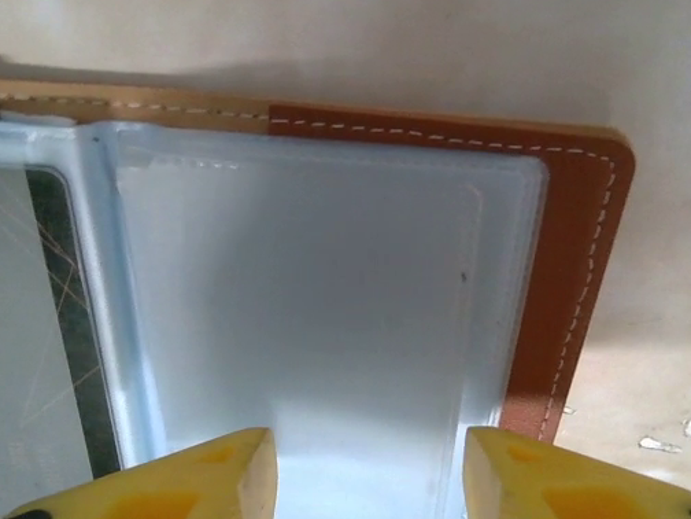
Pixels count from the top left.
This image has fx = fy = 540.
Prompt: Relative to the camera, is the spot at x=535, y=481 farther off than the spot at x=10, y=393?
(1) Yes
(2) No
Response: (2) No

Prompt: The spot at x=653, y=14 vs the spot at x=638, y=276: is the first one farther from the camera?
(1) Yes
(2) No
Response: (2) No

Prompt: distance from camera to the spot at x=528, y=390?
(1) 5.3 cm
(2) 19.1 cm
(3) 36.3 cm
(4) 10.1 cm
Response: (4) 10.1 cm

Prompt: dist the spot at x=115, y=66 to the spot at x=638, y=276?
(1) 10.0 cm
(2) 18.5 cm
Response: (1) 10.0 cm

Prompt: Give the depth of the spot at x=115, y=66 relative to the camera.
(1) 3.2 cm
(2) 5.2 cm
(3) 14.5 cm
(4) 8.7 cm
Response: (4) 8.7 cm

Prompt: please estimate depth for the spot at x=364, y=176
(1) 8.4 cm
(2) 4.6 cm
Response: (1) 8.4 cm

